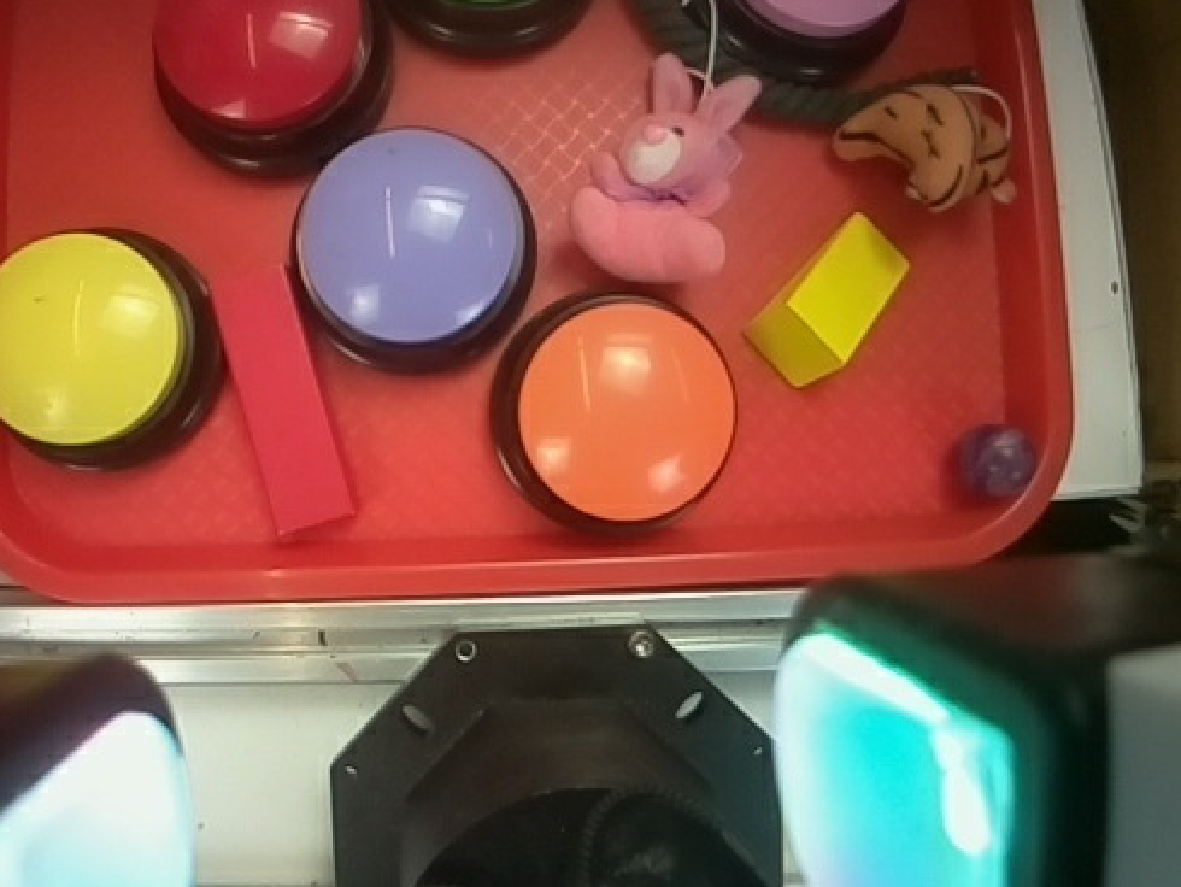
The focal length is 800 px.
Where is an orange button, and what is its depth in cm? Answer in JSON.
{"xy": [618, 403], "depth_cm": 26.2}
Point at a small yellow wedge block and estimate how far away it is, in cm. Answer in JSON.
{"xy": [832, 302], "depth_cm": 27.7}
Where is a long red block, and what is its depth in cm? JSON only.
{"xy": [290, 403], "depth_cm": 28.5}
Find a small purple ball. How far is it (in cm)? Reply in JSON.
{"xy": [996, 461], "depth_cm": 27.7}
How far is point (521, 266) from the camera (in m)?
0.28
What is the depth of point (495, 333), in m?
0.29
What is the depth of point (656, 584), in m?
0.29
